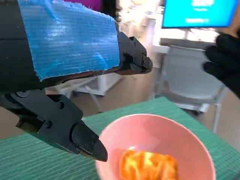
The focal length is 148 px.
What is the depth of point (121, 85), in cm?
217.4
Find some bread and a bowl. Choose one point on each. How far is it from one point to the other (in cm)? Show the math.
Bread: pixel (148, 167), depth ~ 27.6 cm
Bowl: pixel (176, 131), depth ~ 32.4 cm
Gap in the image plane ~ 8.9 cm
Depth gap = 32.4 - 27.6 = 4.8 cm
Straight-line distance = sqrt(gap in the image plane**2 + depth gap**2) = sqrt(8.9**2 + 4.8**2) = 10.1 cm
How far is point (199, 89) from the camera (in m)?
1.05
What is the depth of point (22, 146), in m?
0.36
